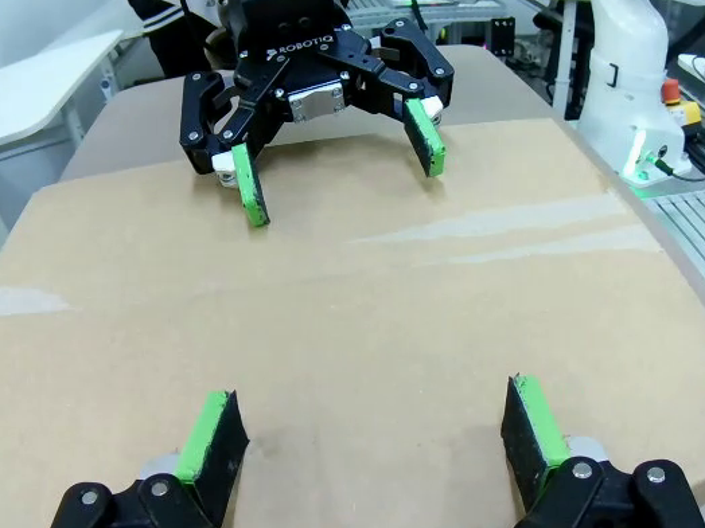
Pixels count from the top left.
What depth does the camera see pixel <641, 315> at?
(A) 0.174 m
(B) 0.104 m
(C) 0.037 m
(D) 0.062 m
(A)
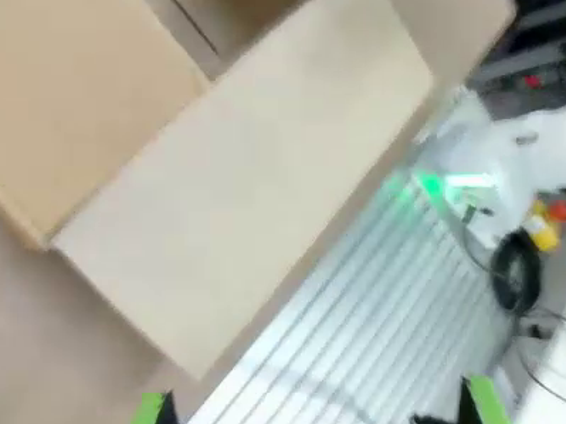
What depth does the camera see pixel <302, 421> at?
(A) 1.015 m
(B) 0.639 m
(B)
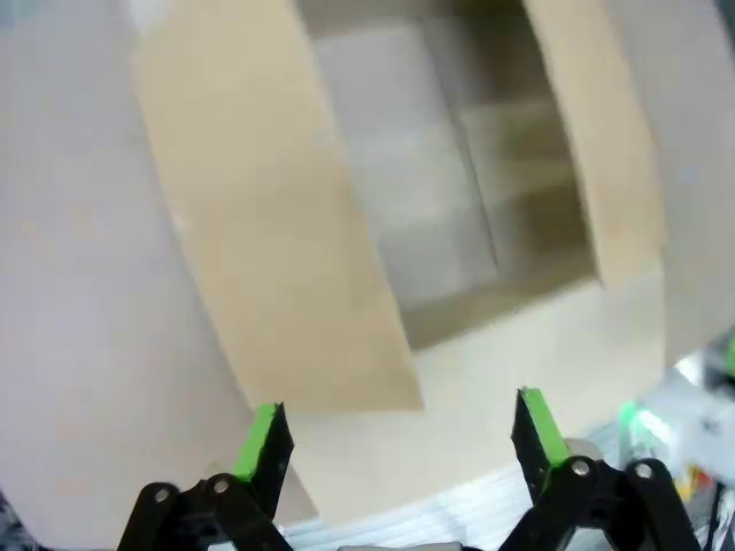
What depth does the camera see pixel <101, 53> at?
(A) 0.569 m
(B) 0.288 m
(B)
